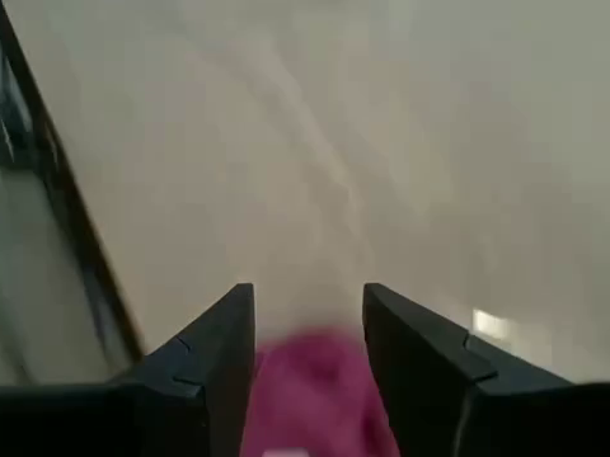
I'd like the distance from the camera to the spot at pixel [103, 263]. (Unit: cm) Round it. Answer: 37cm
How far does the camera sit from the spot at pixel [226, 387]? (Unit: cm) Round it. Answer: 7cm
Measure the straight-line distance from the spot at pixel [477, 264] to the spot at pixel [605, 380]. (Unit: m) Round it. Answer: 0.09m
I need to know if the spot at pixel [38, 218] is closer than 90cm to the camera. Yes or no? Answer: Yes
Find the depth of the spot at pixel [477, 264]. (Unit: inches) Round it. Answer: 11in
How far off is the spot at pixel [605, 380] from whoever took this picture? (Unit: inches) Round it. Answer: 10in
